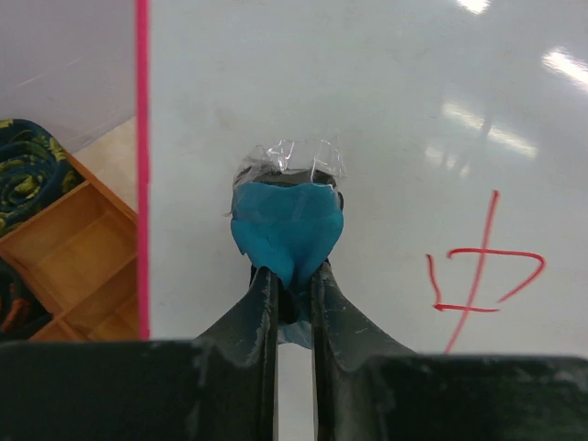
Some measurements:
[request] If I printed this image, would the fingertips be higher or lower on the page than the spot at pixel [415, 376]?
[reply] higher
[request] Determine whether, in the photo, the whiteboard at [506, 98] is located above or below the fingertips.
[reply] above
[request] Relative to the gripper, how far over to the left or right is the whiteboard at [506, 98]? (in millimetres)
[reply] 79 millimetres right
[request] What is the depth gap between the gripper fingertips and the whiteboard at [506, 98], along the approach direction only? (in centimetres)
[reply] 5.0 centimetres
